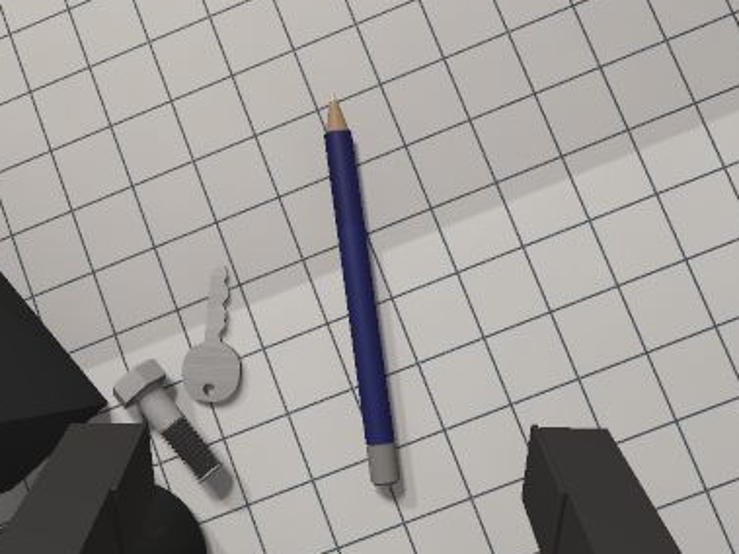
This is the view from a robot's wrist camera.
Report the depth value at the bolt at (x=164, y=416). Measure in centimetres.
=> approx. 22.1 cm
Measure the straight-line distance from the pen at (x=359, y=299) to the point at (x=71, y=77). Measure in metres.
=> approx. 0.130 m
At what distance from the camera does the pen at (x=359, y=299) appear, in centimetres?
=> approx. 22.5 cm
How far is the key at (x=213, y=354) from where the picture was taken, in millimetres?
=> approx. 232 mm
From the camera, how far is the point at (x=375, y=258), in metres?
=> approx. 0.236 m
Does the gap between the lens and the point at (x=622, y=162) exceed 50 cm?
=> no
